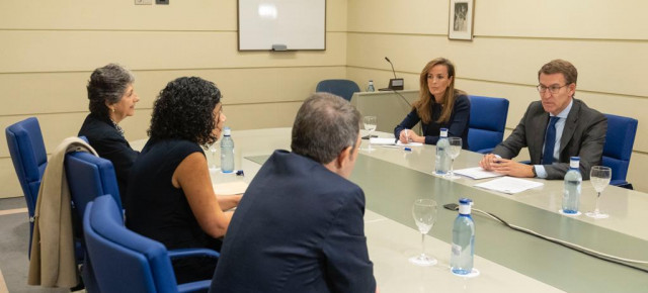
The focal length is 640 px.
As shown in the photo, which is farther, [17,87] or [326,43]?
[326,43]

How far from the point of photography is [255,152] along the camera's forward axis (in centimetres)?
390

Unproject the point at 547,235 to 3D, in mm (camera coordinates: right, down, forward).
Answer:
(808, 324, 2307)

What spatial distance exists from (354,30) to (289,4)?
0.82 metres

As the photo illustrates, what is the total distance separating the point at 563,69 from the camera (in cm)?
337

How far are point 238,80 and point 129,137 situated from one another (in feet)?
4.07

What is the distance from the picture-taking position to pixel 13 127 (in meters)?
2.81

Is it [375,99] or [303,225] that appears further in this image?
[375,99]

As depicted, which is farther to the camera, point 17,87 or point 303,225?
point 17,87

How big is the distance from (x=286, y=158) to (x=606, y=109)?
3.58 metres

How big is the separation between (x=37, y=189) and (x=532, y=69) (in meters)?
3.68

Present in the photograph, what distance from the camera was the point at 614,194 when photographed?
292 centimetres

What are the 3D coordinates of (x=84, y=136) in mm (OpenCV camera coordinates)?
(-1128, -45, 3002)

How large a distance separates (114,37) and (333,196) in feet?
16.2

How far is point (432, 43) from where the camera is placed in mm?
5918

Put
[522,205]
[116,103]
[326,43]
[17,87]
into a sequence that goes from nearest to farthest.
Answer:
1. [522,205]
2. [116,103]
3. [17,87]
4. [326,43]

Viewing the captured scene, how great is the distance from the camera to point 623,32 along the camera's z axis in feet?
14.2

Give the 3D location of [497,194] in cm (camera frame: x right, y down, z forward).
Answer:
(78, 22, 286)

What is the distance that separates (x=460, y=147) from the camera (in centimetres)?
323

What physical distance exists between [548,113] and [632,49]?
1142 mm

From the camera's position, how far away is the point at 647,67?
4.20 m

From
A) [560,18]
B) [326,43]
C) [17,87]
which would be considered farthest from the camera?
[326,43]

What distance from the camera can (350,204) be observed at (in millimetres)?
1521
